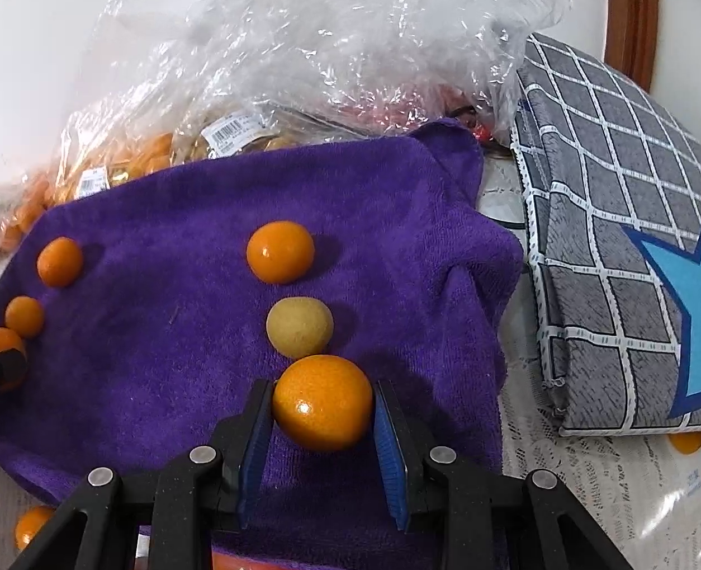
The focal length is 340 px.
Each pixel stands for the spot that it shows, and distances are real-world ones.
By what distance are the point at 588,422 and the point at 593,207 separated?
0.125 metres

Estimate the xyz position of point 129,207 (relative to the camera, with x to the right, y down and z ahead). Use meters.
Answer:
(-0.165, -0.061, 0.217)

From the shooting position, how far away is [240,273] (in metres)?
0.182

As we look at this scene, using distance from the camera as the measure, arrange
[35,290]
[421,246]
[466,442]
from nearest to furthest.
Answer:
[466,442], [421,246], [35,290]

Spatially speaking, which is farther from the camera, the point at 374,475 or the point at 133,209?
the point at 133,209

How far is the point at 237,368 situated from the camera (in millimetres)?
146

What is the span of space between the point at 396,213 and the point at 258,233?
75mm

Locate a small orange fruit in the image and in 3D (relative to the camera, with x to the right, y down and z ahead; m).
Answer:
[322,403], at (-0.008, 0.036, 0.101)

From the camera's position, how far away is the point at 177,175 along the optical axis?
21.0 cm

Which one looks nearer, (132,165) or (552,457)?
(552,457)

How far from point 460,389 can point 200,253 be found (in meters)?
0.166

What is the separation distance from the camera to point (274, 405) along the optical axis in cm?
10.7

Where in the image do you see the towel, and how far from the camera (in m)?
(182, 313), 0.168 m

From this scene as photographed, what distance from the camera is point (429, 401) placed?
0.401 ft

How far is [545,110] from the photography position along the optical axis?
0.569 feet

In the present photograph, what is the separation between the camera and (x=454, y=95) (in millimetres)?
209

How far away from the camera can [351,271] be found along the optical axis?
0.577 feet

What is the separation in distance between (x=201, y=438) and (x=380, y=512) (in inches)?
3.09

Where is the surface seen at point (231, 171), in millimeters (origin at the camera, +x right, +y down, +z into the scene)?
(-77, -76, 209)

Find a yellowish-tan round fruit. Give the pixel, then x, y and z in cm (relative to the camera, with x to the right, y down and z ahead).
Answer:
(299, 327), at (-2.0, 1.7, 13.3)

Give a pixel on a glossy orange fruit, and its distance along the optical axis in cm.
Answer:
(281, 251), 15.8 cm
